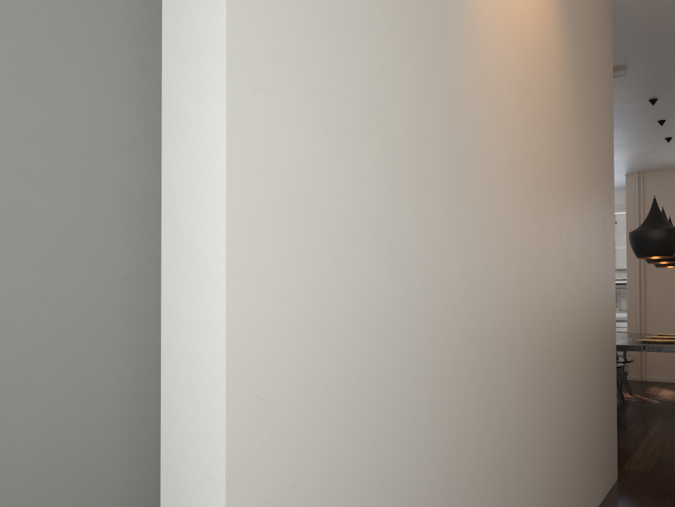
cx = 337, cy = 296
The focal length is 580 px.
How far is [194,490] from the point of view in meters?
0.82

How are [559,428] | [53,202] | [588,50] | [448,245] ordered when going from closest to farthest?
1. [448,245]
2. [53,202]
3. [559,428]
4. [588,50]

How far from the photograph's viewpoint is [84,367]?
1.71 metres

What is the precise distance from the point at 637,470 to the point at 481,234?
2.68m

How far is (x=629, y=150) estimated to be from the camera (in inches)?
264

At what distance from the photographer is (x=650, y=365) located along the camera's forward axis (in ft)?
25.4

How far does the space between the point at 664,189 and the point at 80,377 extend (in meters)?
8.01

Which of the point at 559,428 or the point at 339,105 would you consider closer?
the point at 339,105

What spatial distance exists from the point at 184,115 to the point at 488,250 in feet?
3.37

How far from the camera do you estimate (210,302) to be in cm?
81

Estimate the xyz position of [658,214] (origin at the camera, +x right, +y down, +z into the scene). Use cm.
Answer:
(276, -71, 501)

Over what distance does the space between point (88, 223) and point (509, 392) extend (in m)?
1.36

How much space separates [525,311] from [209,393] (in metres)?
1.37

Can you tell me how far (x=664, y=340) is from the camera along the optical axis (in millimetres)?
5155

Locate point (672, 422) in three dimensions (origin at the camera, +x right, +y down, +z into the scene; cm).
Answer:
(287, 107, 499)

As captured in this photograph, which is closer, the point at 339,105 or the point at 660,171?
the point at 339,105

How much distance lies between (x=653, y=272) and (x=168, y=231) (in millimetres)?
8188

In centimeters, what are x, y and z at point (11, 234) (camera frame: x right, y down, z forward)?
(-86, -17, 154)

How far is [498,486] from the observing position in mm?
1677

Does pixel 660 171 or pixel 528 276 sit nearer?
pixel 528 276

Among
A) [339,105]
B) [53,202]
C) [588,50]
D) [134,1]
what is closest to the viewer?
[339,105]

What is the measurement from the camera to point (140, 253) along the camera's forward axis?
187 cm

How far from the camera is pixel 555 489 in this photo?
220 centimetres
